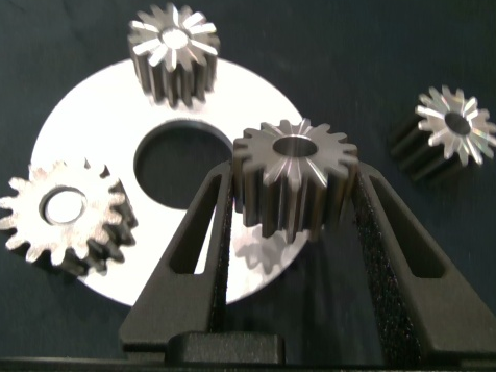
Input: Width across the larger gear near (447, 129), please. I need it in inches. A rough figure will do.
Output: 2 inches
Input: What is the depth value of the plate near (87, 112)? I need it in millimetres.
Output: 164 millimetres
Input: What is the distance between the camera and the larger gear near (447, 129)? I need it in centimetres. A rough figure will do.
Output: 18 centimetres
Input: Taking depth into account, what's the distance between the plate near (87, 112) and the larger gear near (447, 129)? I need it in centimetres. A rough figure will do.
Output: 18 centimetres
